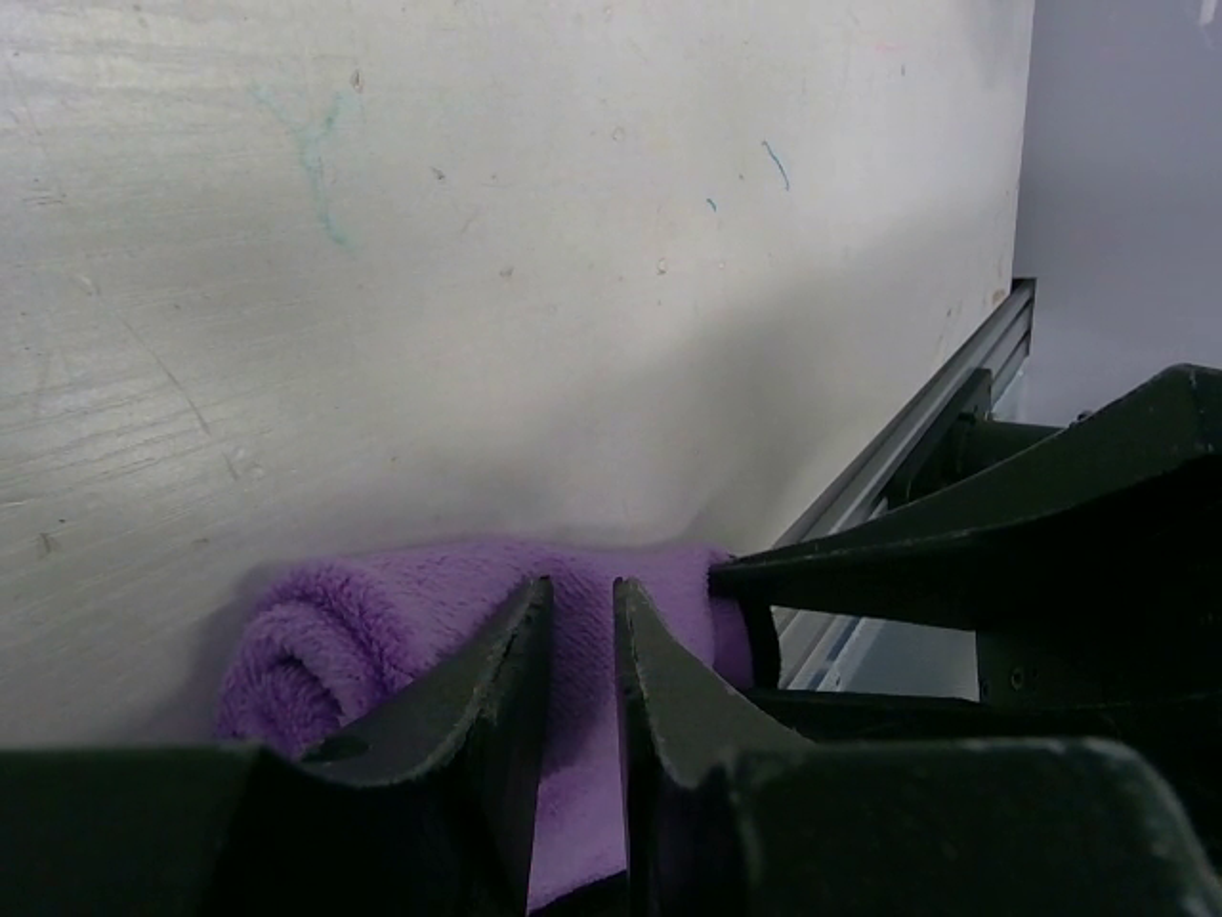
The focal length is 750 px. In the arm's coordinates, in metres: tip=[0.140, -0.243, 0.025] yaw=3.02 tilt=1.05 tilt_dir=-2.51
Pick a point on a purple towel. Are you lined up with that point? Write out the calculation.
Purple towel: at (340, 631)
Where the gripper would land, going straight down: (538, 574)
Offset right in the picture ≈ -0.047 m
Offset up in the picture ≈ 0.004 m
Picture right, in the arm's axes = (cos(yaw), sin(yaw)) = (cos(3.02), sin(3.02)) = (-0.993, 0.121)
Picture up, in the arm's axes = (-sin(yaw), cos(yaw)) = (-0.121, -0.993)
Move = offset right * picture right + offset up * picture up = -0.047 * (-0.993, 0.121) + 0.004 * (-0.121, -0.993) = (0.046, -0.010) m
New position = tip + move = (0.140, -0.243) + (0.046, -0.010) = (0.186, -0.253) m
Length of the move = sqrt(0.046^2 + (-0.010)^2) = 0.047 m
Lined up (within 0.02 m)? 0.047 >= 0.02, so no
